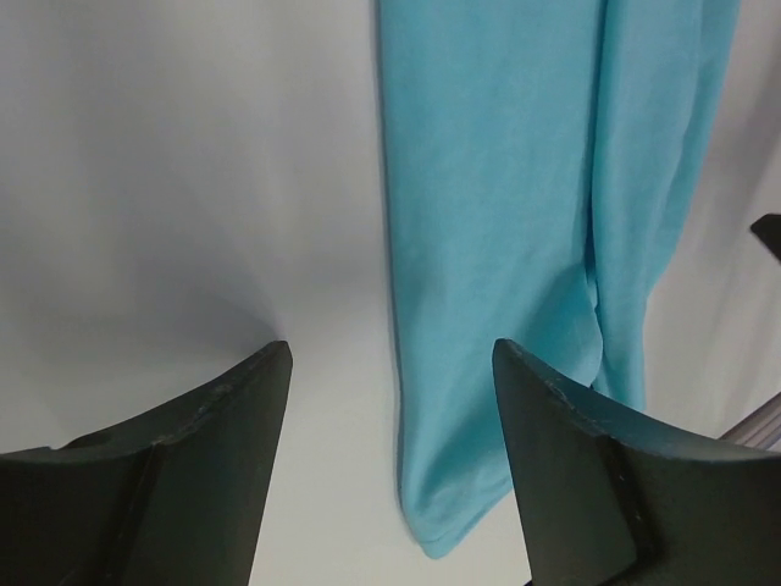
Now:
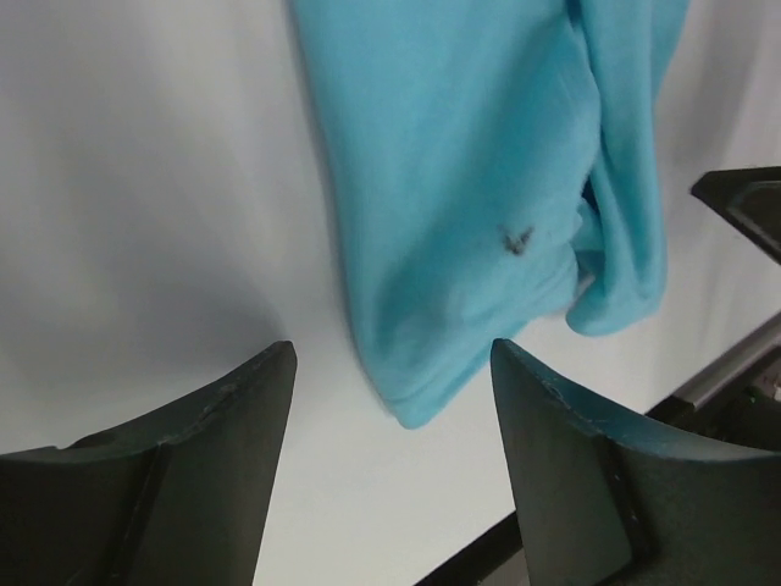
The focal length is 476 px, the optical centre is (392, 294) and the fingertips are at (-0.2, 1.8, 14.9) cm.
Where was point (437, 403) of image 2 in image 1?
[456, 539]
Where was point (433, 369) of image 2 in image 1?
[457, 521]
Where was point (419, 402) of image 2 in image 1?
[443, 541]
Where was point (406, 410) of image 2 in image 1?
[432, 548]
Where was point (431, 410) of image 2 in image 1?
[451, 544]
